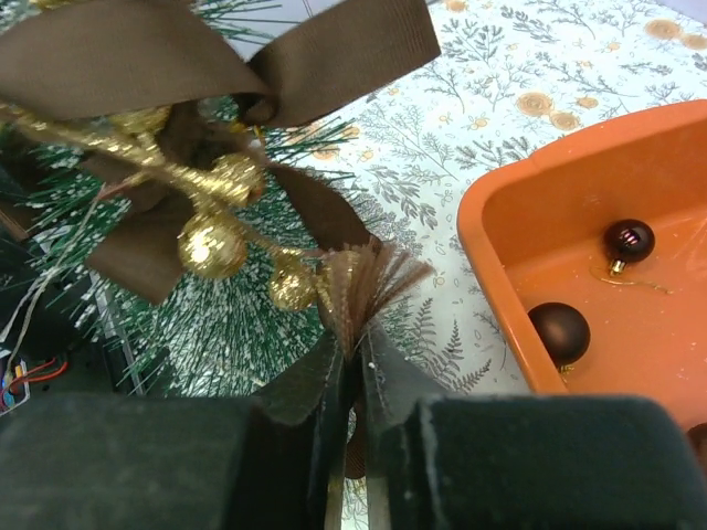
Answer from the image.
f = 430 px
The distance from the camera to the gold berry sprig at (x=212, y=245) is 12.0 cm.
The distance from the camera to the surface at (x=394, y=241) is 41.6 cm.
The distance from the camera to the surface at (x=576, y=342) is 30.4 cm.
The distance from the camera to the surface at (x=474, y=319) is 36.7 cm.
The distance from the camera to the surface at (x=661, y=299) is 34.6 cm.
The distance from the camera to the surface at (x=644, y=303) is 34.6 cm.
